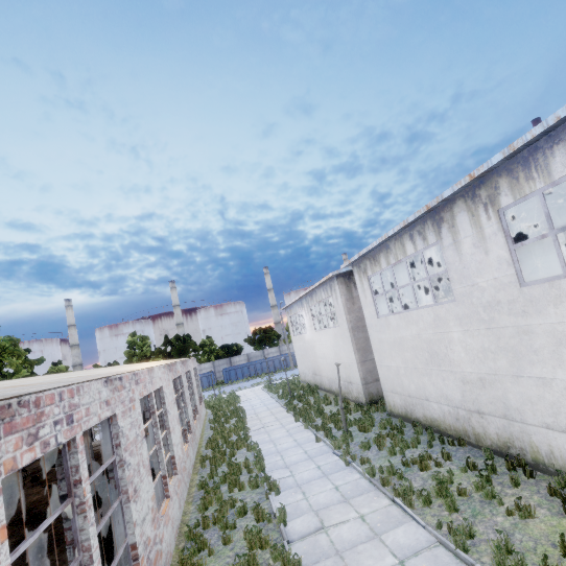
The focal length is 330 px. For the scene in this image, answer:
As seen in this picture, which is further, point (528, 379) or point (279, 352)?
point (279, 352)

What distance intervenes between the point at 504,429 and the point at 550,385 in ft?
7.86

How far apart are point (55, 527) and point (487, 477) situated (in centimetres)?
1475

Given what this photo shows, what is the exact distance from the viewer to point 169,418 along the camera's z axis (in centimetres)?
1242

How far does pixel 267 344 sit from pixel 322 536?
5425 cm

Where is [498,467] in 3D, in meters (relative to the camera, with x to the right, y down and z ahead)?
(6.26, 5.36, 9.09)

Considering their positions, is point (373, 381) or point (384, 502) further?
point (373, 381)

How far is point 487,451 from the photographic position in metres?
10.0

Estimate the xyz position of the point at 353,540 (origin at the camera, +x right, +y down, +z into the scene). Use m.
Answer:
(1.68, 6.10, 7.56)

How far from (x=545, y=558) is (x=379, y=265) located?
11052 mm

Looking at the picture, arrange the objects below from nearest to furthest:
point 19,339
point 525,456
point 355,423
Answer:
1. point 525,456
2. point 355,423
3. point 19,339

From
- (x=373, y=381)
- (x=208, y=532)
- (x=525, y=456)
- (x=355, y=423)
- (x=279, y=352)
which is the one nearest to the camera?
(x=525, y=456)

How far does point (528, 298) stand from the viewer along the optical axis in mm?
7927

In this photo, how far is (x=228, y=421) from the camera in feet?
76.3

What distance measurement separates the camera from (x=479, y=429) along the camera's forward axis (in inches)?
404

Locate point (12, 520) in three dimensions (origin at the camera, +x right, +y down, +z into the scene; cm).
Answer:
(-1124, 996, 1427)

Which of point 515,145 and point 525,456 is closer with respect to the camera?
point 515,145

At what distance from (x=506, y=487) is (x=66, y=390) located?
10124 millimetres

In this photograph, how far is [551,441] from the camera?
786cm

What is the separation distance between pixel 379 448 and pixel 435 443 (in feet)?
6.77

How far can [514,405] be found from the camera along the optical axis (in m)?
8.82

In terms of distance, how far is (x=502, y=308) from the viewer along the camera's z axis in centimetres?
873

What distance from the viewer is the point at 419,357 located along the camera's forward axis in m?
12.9
